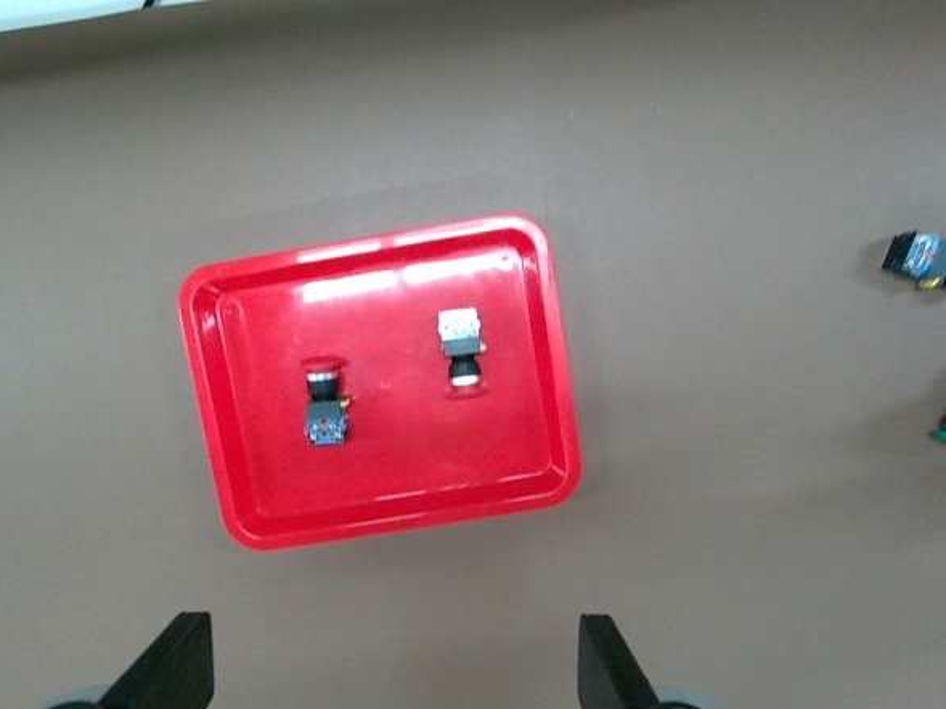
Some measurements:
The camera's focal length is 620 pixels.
Are the gripper fingertips closer than 200 mm to the red tray @ (402, 450)?
=> no
